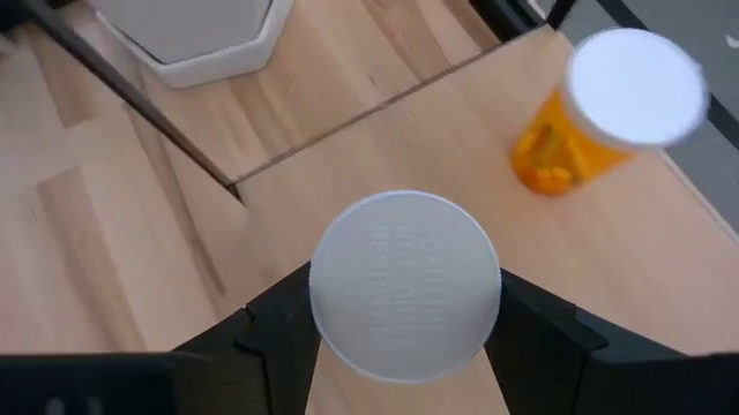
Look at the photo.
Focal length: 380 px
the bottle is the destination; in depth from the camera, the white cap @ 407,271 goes farther
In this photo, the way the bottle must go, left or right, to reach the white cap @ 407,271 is left.
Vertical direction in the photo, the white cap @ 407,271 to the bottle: up.
